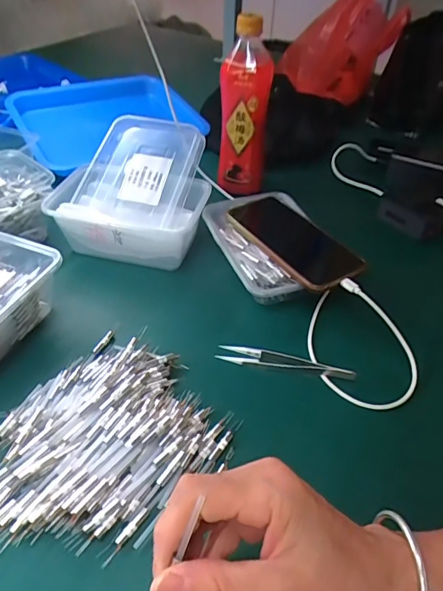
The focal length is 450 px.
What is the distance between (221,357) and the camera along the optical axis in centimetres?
43.0

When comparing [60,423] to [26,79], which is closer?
[60,423]

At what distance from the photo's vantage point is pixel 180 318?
20.88 inches

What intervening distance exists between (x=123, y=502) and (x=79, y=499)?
30mm

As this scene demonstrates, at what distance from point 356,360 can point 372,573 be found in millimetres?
245

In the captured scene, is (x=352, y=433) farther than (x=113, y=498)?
Yes

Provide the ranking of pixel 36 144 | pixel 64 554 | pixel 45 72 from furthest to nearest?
1. pixel 45 72
2. pixel 36 144
3. pixel 64 554

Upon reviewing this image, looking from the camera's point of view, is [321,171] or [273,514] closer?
[273,514]

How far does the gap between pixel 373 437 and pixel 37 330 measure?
344 millimetres

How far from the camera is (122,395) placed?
36.3 cm

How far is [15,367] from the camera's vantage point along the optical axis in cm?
45.9

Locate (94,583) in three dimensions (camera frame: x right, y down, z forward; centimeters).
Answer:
(-8.2, 18.6, 29.2)

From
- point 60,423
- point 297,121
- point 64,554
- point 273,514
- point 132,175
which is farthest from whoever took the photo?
point 297,121

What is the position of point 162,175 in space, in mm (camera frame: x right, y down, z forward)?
(-72, -144, 545)

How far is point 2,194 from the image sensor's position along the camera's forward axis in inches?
20.35

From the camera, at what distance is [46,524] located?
0.306 meters

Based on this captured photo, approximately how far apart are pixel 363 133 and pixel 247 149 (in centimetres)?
36.0

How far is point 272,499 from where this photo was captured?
0.206m

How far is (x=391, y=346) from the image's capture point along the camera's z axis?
43.6 cm

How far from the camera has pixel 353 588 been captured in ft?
0.667

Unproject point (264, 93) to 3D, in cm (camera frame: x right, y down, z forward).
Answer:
(5.4, -25.4, 56.6)

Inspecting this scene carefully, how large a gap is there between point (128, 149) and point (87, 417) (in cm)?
35.5

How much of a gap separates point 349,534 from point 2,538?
0.232m
